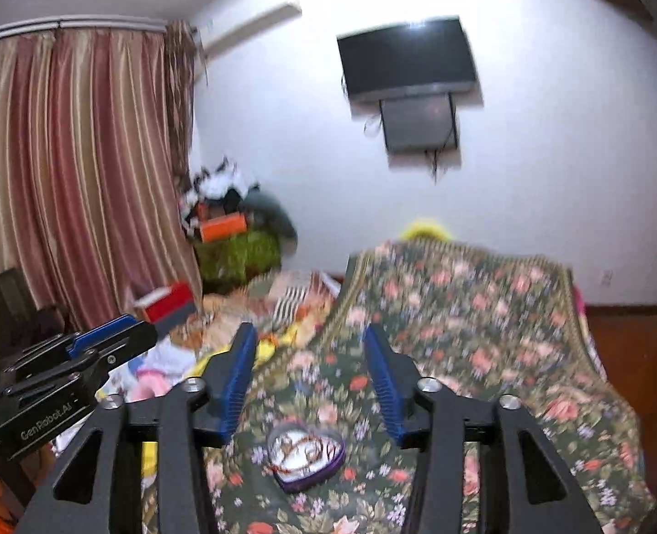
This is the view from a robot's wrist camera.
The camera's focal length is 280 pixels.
### Quick one: depth of the spot at pixel (208, 342), in meters?
Approximately 0.862 m.

### In terms of distance from the camera, by what margin does the spot at pixel (265, 41) exceed the spot at pixel (181, 351), in meters?
Approximately 0.677 m.

### What is the direct line distance between the spot at pixel (265, 41) and the spot at pixel (154, 312), in meters?
Approximately 1.851 m.

